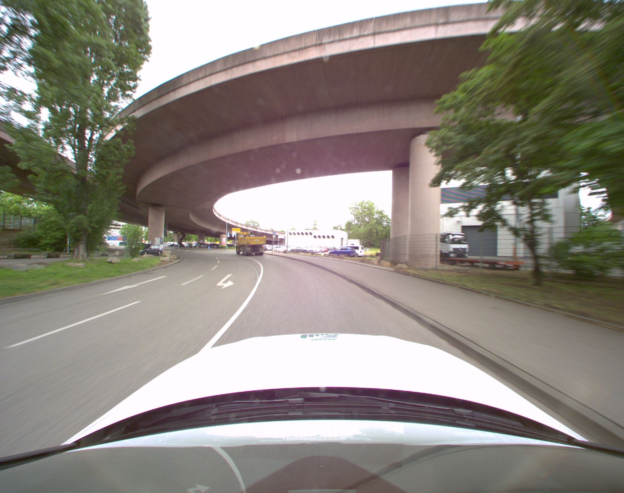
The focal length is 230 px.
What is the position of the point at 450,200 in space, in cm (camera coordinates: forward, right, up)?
(4236, 2424, 803)

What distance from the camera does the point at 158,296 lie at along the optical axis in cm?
729

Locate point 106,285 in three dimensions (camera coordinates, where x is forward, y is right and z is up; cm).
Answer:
(966, -867, -163)

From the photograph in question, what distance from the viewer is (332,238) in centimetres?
7426

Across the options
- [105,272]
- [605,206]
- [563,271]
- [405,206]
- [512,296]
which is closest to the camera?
[605,206]

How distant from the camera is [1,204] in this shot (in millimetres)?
9111

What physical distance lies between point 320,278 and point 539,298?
7234 mm

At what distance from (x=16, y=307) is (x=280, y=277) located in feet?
25.8

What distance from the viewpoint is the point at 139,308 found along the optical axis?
19.1 ft

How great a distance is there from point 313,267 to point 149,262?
13.8 metres

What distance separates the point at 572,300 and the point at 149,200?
41192mm

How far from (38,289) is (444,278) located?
14287mm

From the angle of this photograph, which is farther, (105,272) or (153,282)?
(105,272)

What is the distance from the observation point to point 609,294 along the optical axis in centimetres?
611

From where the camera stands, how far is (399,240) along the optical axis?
1722cm

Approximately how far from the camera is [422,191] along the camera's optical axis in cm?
1541

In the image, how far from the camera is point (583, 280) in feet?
27.2

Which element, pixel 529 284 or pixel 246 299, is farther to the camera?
pixel 529 284

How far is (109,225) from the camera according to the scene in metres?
16.0

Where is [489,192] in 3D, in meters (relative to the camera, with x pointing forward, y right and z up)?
(10.12, 7.49, 2.26)

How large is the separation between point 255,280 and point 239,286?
154 centimetres

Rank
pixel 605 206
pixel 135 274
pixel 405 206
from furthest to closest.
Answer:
pixel 405 206, pixel 135 274, pixel 605 206

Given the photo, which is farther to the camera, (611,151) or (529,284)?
(529,284)
